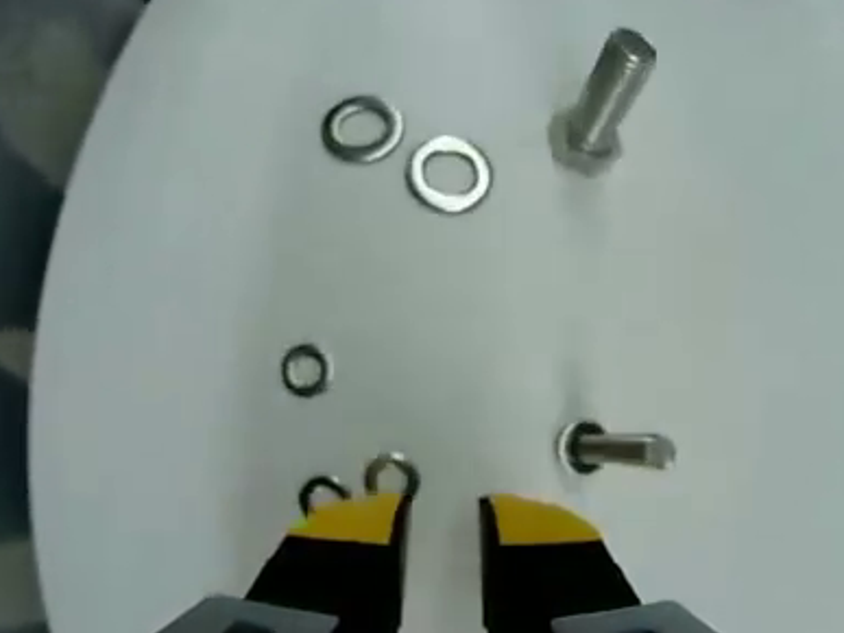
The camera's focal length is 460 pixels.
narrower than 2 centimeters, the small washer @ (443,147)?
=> No.
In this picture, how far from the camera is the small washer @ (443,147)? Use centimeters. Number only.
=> 18.6
